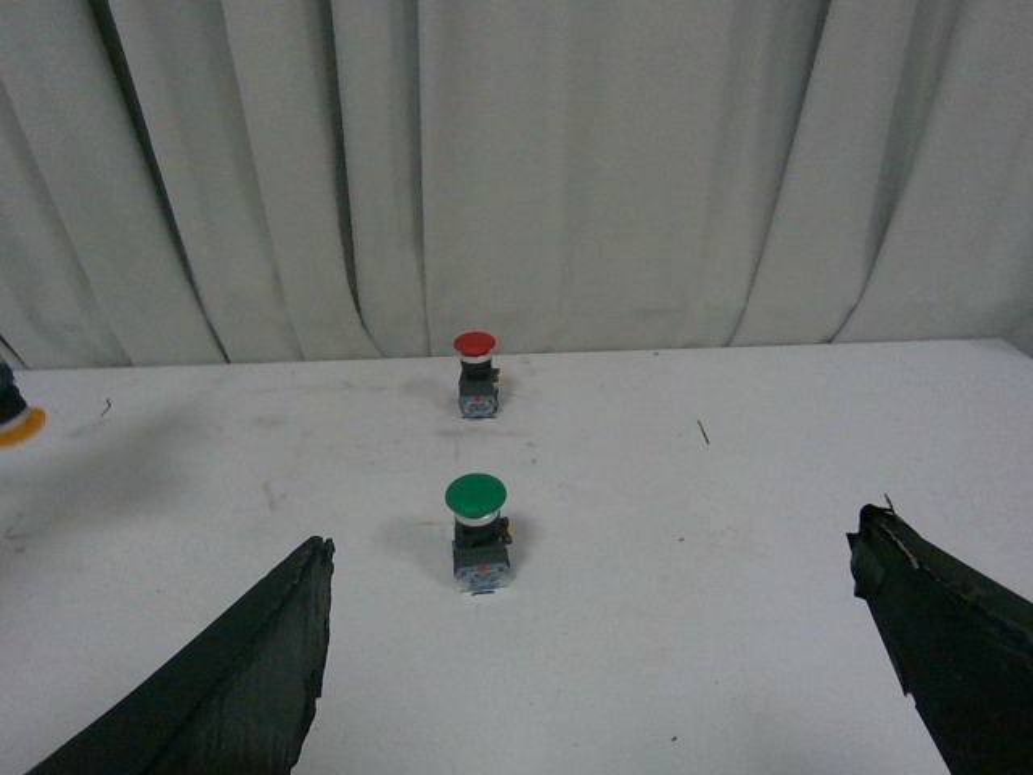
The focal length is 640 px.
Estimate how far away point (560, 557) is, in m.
0.46
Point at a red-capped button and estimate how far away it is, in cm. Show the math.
Pixel: (475, 343)
Opposite edges: (454, 344), (494, 344)
Size in pixels = 494 − 454 = 40 px
Real size ≈ 3.8 cm
Distance = focal length × real size / size in pixels = 640 × 3.8 / 40 = 60.8 cm
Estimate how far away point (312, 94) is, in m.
0.55
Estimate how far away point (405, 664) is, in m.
0.39
